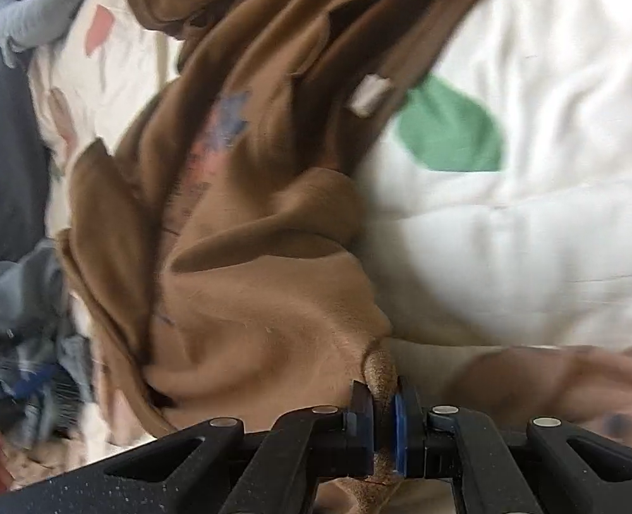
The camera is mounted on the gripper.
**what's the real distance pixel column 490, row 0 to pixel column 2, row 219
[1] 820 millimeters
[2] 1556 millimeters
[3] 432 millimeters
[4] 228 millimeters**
[1]

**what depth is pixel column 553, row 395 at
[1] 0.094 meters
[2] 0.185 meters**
[2]

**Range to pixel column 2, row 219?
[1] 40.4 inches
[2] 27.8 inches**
[2]

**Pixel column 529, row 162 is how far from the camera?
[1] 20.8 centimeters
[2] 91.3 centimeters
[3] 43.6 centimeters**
[1]

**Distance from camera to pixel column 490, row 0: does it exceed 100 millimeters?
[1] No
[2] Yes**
[2]

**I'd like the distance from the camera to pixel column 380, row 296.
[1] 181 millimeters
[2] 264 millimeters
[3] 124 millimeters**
[2]

